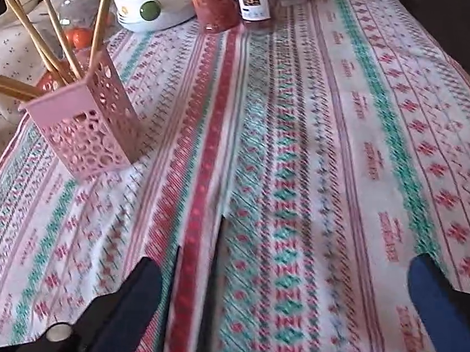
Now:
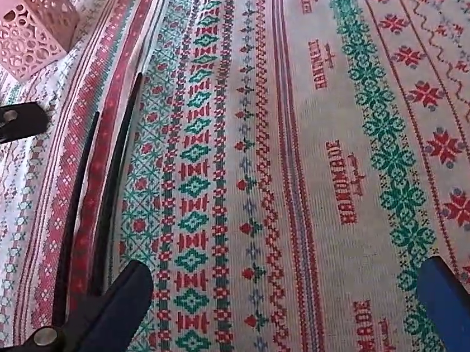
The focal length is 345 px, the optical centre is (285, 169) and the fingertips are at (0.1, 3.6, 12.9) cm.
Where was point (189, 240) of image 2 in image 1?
out of view
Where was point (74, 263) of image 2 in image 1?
out of view
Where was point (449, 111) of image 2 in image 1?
out of view
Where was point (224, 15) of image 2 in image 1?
[300, 171]
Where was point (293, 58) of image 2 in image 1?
[367, 228]
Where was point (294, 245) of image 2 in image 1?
out of view
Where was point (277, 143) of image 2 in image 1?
[361, 308]
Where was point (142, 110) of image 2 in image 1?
[228, 255]
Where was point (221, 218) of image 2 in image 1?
out of view
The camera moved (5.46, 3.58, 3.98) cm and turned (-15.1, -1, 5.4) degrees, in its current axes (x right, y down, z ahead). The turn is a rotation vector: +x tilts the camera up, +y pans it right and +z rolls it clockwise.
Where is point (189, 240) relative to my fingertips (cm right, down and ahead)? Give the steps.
Same point in image 1: out of view, so can't triangulate
Estimated depth ≈ 14.5 cm
Right of the camera ≈ -4.2 cm
Down from the camera ≈ 3.1 cm
From the fingertips = (right, down, depth) - fingertips = (-4.2, 3.1, 14.5) - (0.1, 3.6, 12.9) = (-4.3, -0.5, 1.6) cm
If I closed now, would that point be between the fingertips? no
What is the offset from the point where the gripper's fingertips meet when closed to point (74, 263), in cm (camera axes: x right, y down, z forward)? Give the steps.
Same point in image 1: out of view, so can't triangulate
Estimated depth ≈ 15.2 cm
Right of the camera ≈ -11.1 cm
Down from the camera ≈ 4.9 cm
From the fingertips = (right, down, depth) - fingertips = (-11.1, 4.9, 15.2) - (0.1, 3.6, 12.9) = (-11.2, 1.3, 2.3) cm
If I closed now, would that point be between the fingertips? no
